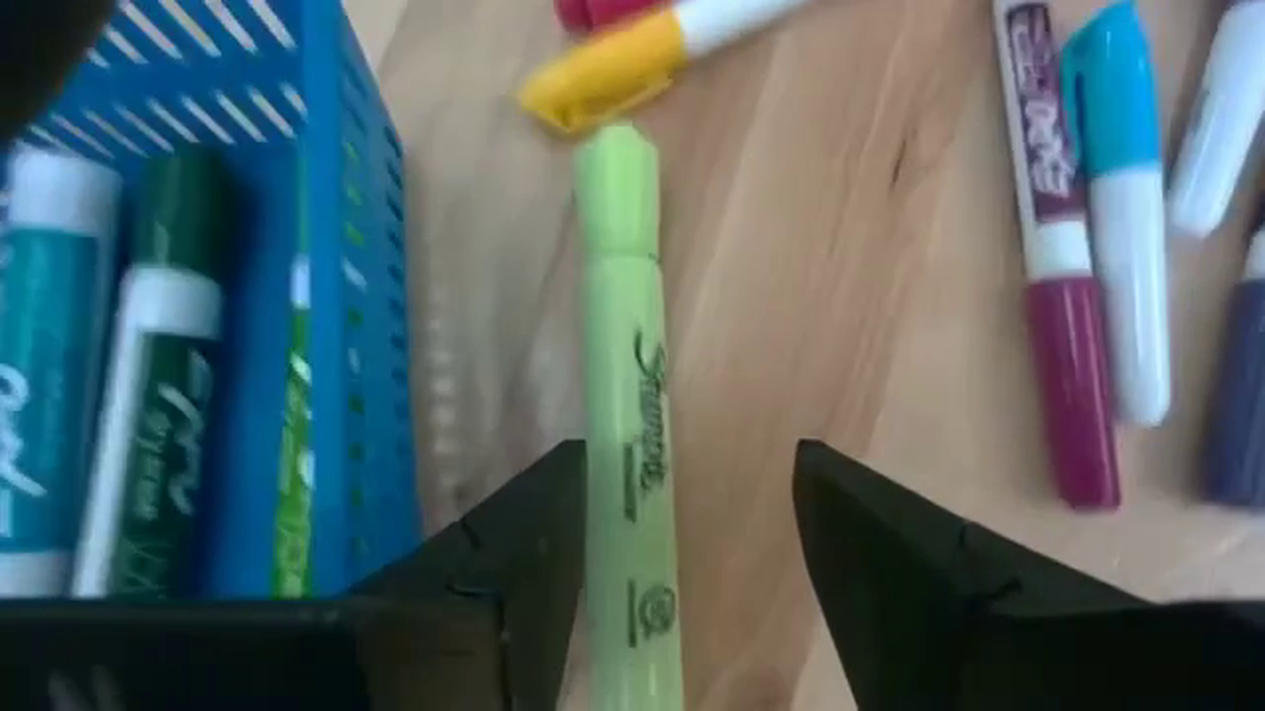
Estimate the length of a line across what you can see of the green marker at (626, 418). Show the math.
Physical span ≈ 1.5 cm
Opposite edges: (590, 420), (666, 416)
Apparent span = √((666 − 590)² + (420 − 416)²) = 76 px
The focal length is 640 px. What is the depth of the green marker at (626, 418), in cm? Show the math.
Depth = focal length × physical span / apparent span = 640 × 1.5 / 76 = 12.6 cm
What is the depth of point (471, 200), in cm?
14.6
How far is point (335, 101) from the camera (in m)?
0.091
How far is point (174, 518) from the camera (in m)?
0.128
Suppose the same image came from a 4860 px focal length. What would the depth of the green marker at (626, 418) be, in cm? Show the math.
Depth = focal length × physical span / apparent span = 4860 × 1.5 / 76 = 95.9 cm
